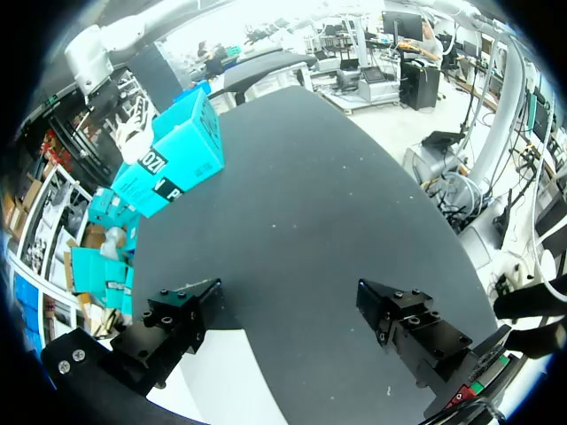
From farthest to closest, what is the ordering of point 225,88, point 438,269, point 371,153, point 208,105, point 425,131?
point 425,131, point 225,88, point 208,105, point 371,153, point 438,269

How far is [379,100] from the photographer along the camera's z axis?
155.4 cm

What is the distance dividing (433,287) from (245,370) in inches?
11.48

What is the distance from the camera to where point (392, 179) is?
0.298 metres

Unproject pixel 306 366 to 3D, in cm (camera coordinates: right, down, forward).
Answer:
(2.2, 19.3, 18.8)

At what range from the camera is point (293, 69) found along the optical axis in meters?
1.011

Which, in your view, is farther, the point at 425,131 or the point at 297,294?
the point at 425,131

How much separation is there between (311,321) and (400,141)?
1.650m

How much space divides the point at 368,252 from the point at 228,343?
9.77 inches

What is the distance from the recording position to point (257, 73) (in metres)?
0.990

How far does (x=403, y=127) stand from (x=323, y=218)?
1742mm

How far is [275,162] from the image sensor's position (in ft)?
1.298

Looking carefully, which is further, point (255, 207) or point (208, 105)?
point (208, 105)

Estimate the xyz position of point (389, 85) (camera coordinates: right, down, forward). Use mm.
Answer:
(1068, -1428, 1419)

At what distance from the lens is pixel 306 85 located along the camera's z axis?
1.174m

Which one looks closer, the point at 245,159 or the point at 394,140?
the point at 245,159

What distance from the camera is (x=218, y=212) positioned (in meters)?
0.364

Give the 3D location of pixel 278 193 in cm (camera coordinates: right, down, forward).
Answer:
(-2.1, -4.6, 34.6)

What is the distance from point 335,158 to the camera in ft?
1.169

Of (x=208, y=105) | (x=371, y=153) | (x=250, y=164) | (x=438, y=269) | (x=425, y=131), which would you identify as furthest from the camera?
(x=425, y=131)

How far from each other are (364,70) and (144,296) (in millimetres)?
2287

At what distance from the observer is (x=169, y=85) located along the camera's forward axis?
1.101 meters

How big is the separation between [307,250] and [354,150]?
0.234 metres
